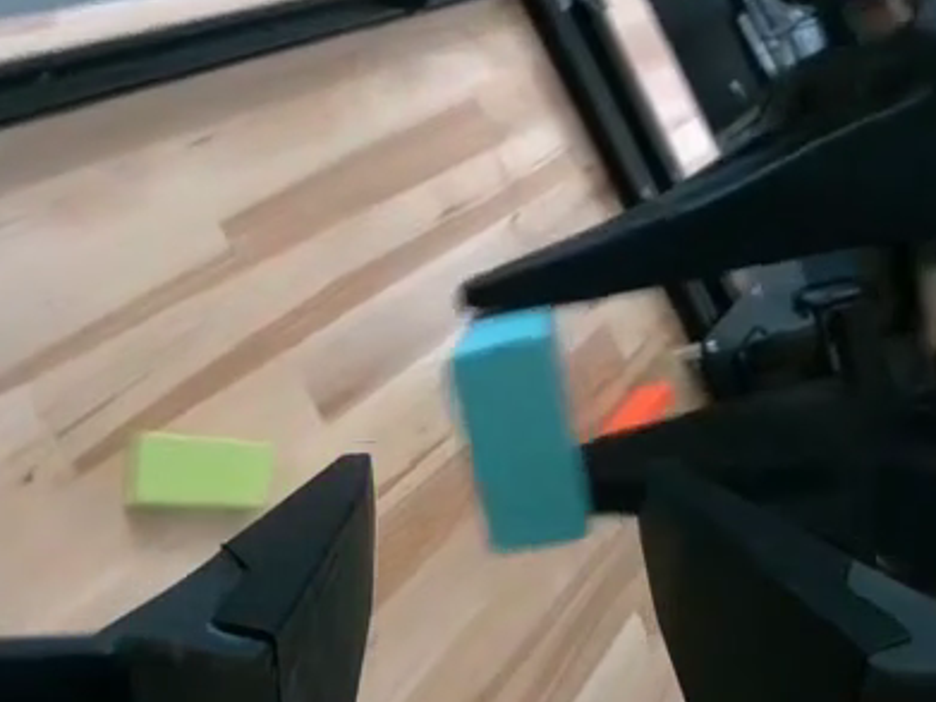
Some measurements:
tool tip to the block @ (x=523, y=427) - 1.0 centimetres
